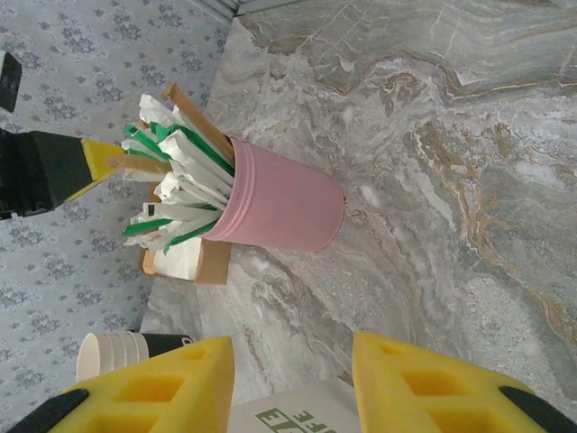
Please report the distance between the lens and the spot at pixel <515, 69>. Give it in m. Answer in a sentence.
The camera is separated from the spot at pixel <515, 69> by 0.307 meters.
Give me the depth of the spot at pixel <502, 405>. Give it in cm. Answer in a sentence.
From the lens, the spot at pixel <502, 405> is about 5.7 centimeters away.
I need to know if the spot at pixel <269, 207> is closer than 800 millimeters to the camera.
Yes
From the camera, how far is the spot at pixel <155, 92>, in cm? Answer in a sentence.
Measured from the camera, the spot at pixel <155, 92> is 68.9 centimeters away.
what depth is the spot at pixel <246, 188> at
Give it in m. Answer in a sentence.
Seen from the camera, the spot at pixel <246, 188> lies at a depth of 0.315 meters.
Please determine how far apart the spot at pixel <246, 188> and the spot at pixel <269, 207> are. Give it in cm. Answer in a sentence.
The distance separating the spot at pixel <246, 188> and the spot at pixel <269, 207> is roughly 3.3 centimeters.
